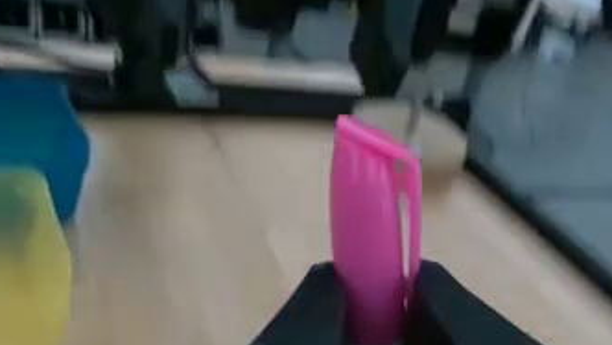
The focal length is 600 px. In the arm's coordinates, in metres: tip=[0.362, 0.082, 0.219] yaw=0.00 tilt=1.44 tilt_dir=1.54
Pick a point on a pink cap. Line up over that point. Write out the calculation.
Pink cap: at (373, 226)
Where the gripper would land: (364, 283)
Error right in the image ≈ -0.004 m
Error up in the image ≈ -0.011 m (measured in the arm's xy plane; from this camera angle, the point appears above the landing spot)
Image right, in the arm's axes = (cos(yaw), sin(yaw)) = (cos(0.00), sin(0.00)) = (1.000, 0.000)
Image up, in the arm's axes = (-sin(yaw), cos(yaw)) = (0.000, 1.000)
Move = error right * image right + error up * image up = -0.004 * (1.000, 0.000) + (-0.011) * (0.000, 1.000) = (-0.004, -0.011) m
Target = tip + move = (0.362, 0.082) + (-0.004, -0.011) = (0.358, 0.071) m
Length of the move = sqrt((-0.004)^2 + (-0.011)^2) = 0.012 m
Lined up already (within 0.02 m)? 0.012 < 0.02, so yes
